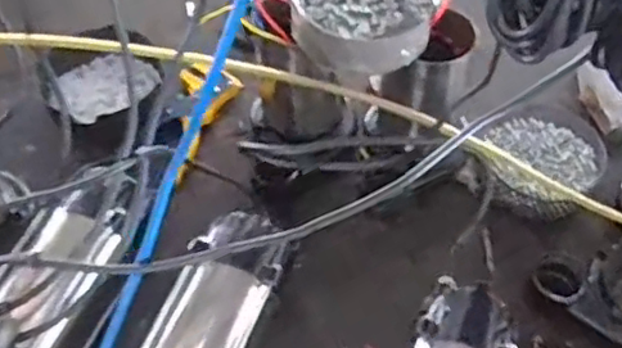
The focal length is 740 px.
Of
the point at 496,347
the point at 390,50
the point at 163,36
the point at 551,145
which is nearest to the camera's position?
the point at 496,347

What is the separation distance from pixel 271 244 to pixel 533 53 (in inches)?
11.28

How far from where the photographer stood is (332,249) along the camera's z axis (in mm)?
784

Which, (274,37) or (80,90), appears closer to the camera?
(274,37)

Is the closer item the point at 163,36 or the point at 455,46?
the point at 455,46

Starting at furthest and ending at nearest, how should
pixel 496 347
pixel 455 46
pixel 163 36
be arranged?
pixel 163 36, pixel 455 46, pixel 496 347

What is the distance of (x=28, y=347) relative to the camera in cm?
63.3

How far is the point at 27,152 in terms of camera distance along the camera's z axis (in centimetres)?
84.5

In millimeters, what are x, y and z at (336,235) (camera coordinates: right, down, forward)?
(27, 65, 788)

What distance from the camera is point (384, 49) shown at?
0.687m

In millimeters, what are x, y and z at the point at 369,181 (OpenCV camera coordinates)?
(64, 8, 810)

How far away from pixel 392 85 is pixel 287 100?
12.1 centimetres

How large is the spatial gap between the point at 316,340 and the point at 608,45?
41.4 cm

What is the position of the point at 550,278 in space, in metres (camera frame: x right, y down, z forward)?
(0.238, 0.103, 0.731)

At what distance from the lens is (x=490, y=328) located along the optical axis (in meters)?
0.638

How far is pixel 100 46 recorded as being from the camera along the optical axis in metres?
0.670

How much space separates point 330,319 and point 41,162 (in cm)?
37.2

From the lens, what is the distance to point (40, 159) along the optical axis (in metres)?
0.849

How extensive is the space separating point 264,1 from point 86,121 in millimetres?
280

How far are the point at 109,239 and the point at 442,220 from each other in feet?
1.186

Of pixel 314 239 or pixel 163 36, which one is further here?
pixel 163 36

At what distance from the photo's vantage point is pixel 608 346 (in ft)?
2.332

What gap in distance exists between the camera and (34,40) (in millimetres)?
657
